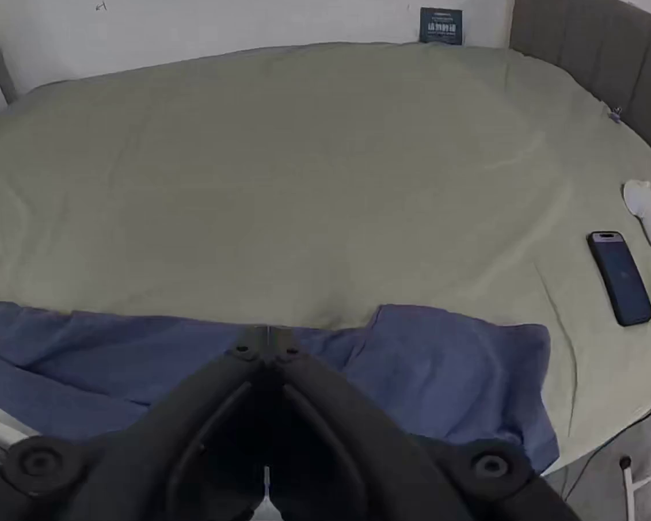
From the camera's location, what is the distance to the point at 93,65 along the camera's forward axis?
0.914 m

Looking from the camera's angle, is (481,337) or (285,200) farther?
(285,200)

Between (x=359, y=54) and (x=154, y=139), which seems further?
(x=359, y=54)

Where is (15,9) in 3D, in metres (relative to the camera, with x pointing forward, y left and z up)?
(0.613, 1.260, 0.964)

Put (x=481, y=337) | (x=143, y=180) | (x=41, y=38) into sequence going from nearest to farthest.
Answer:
(x=481, y=337)
(x=143, y=180)
(x=41, y=38)

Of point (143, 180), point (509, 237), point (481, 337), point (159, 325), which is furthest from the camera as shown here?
point (143, 180)

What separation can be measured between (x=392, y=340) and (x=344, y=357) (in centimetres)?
4.2

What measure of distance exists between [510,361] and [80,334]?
389 millimetres

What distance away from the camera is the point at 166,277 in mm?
349

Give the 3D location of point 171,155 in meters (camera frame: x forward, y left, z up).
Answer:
(0.500, 0.265, 0.175)

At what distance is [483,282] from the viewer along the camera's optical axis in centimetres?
35.7

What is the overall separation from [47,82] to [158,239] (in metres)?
1.338

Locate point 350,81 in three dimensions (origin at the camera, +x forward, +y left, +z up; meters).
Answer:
(0.697, -0.072, 0.418)

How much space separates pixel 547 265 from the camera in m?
0.366

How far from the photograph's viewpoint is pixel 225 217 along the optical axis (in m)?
0.411

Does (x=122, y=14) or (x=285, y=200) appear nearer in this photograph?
(x=285, y=200)

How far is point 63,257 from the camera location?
354mm

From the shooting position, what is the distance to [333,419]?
0.230 feet

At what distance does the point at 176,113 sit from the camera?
607 millimetres

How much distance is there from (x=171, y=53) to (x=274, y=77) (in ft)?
1.886

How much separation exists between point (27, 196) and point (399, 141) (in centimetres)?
69.5

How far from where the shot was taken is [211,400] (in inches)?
2.82

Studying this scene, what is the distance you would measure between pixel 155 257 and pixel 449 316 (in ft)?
1.084
